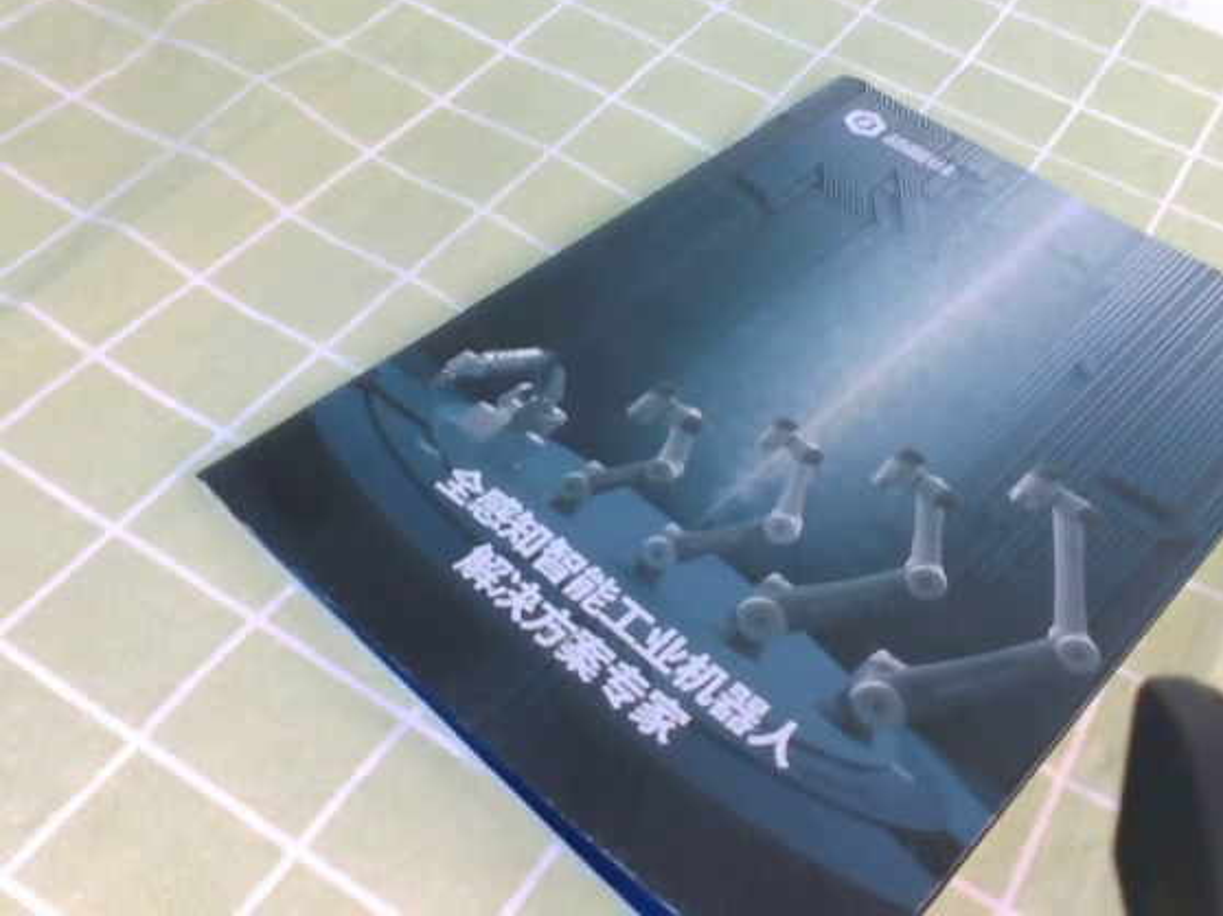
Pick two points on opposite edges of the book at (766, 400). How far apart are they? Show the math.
Real size: about 20.8 cm
Edges: (595, 233), (1079, 706)
Size in the image = sqrt((1079 - 595)^2 + (706 - 233)^2) = 677 px
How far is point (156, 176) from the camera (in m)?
0.43
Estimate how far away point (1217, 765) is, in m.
0.10
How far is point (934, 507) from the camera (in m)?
0.38
